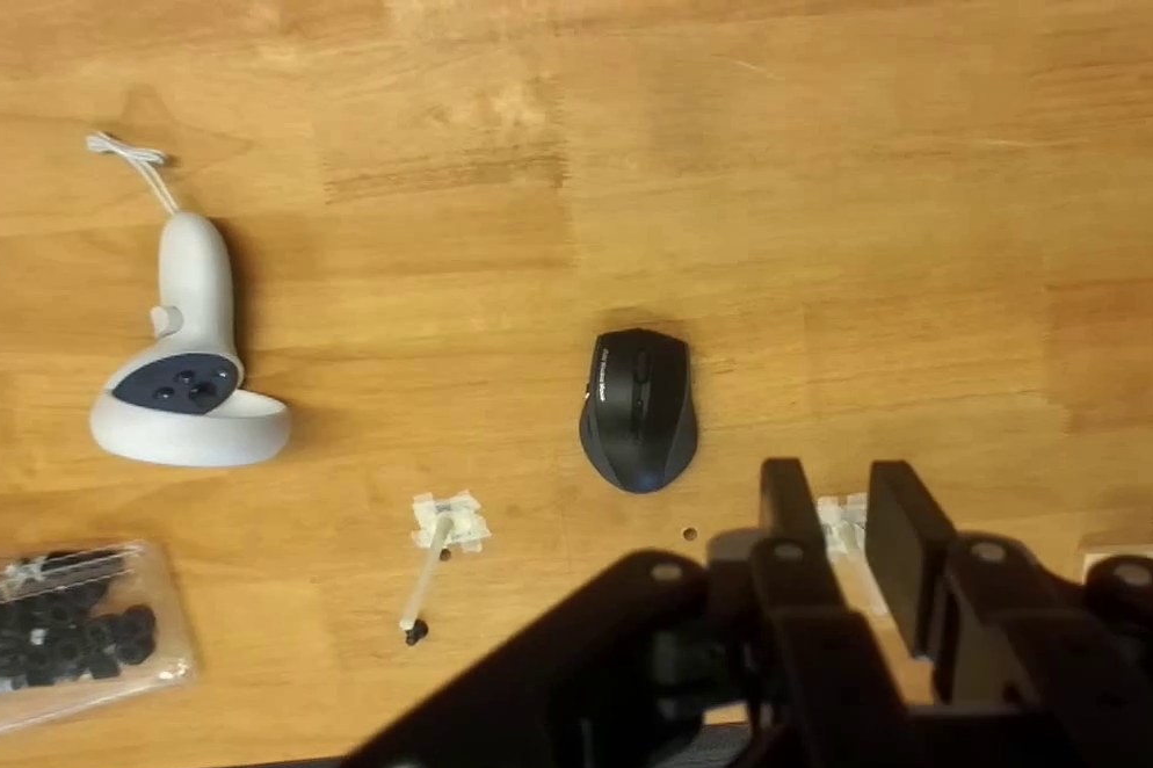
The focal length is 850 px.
**Find the depth of the mouse.**
I'd say 484mm.

**Find the depth of the white controller.**
I'd say 457mm.

**Find the depth of the table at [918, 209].**
I'd say 483mm.

